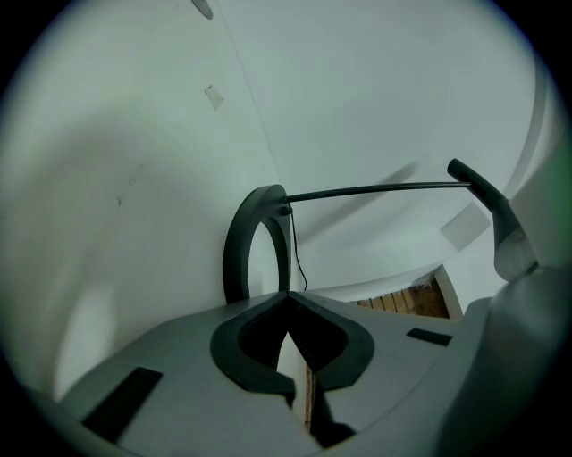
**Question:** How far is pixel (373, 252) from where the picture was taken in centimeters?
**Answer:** ~45.4 centimetres

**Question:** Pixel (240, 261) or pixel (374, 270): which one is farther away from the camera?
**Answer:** pixel (374, 270)

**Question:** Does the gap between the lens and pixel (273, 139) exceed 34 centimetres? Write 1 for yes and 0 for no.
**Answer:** 0

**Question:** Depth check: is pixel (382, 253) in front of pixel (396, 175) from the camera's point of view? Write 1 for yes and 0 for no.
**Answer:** 0

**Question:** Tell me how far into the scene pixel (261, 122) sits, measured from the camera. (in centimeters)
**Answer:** ~21.0 centimetres

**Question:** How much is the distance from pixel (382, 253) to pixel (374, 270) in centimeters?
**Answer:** ~8.0 centimetres

